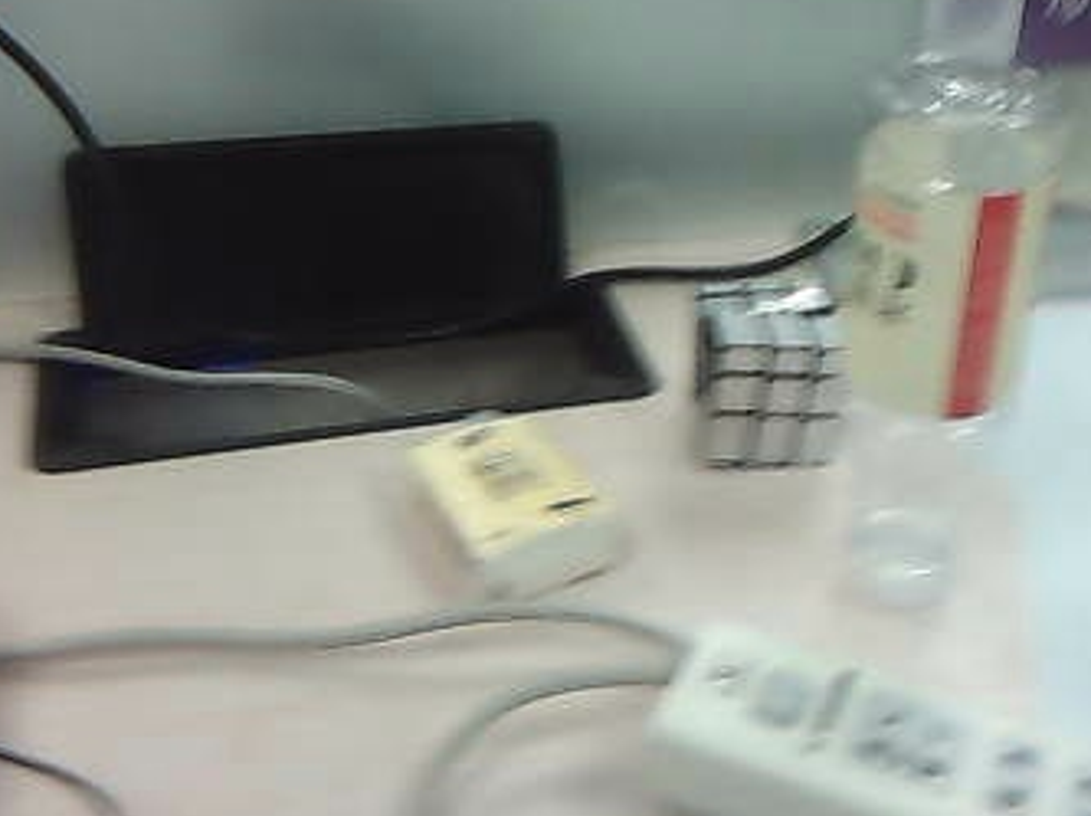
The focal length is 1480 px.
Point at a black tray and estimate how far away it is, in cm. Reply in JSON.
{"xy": [319, 303], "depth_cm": 70.1}
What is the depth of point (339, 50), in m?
0.704
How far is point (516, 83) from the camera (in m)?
0.742
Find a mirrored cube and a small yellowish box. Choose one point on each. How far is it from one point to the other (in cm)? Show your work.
Mirrored cube: at (768, 371), depth ≈ 60.8 cm
Small yellowish box: at (506, 503), depth ≈ 54.9 cm
Offset in the image plane ≈ 10.9 cm
Depth offset = 60.8 - 54.9 = 5.9 cm
Distance = sqrt(offset in the image plane^2 + depth offset^2) = sqrt(10.9^2 + 5.9^2) = 12.4 cm
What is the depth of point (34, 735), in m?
0.475
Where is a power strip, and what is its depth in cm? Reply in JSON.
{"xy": [991, 797], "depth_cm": 42.8}
